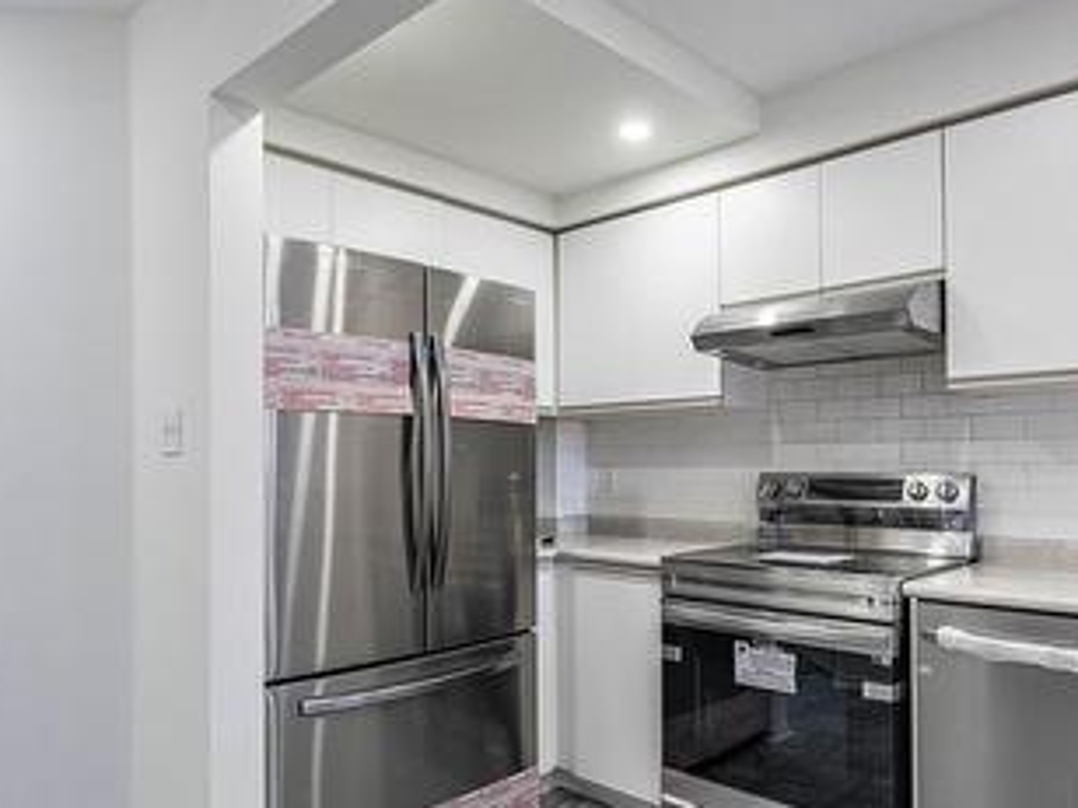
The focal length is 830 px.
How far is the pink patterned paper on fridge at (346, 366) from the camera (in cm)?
216.2
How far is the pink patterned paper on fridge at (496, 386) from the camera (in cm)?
257.9
